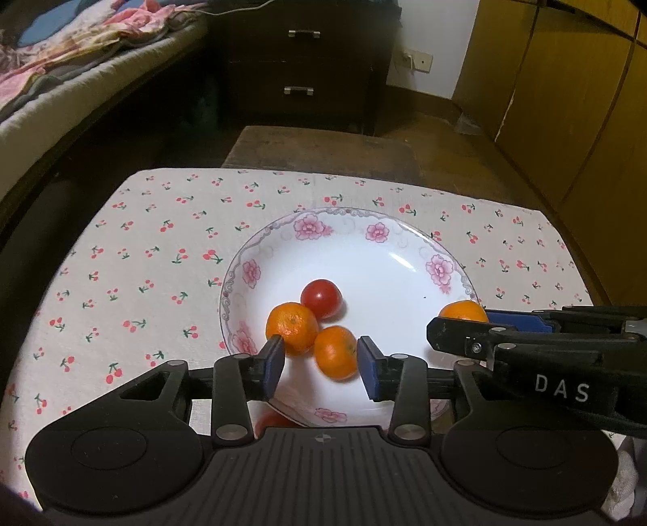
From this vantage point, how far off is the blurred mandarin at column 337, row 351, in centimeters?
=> Its depth is about 17 centimeters.
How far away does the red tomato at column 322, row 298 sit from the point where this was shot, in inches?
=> Maybe 8 inches.
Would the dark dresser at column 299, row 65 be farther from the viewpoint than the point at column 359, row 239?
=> yes
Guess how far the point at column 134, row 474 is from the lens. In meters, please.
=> Close to 0.04 meters.
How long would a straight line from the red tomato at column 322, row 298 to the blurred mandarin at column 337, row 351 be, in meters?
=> Looks like 0.04 meters.
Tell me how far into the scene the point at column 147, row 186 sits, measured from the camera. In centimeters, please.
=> The point at column 147, row 186 sits about 31 centimeters away.
